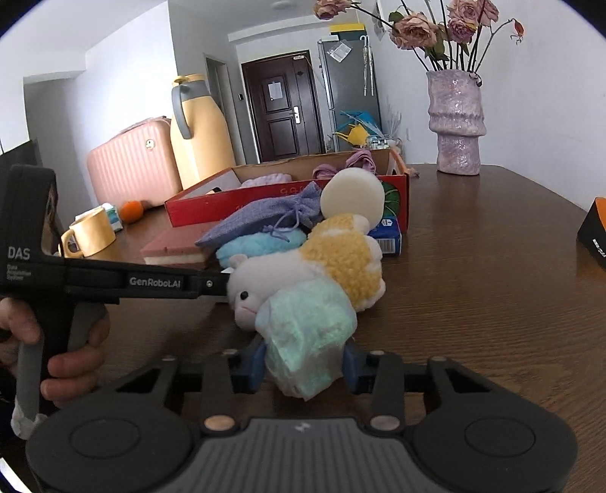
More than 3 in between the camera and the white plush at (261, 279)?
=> Yes
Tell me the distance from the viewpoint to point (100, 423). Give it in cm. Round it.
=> Roughly 5 cm
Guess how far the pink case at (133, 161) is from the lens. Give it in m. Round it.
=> Roughly 0.59 m
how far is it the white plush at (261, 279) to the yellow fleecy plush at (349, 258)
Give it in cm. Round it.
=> Roughly 6 cm
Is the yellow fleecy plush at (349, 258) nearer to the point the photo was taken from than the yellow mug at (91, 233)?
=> Yes
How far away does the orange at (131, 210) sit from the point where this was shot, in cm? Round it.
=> Roughly 59 cm
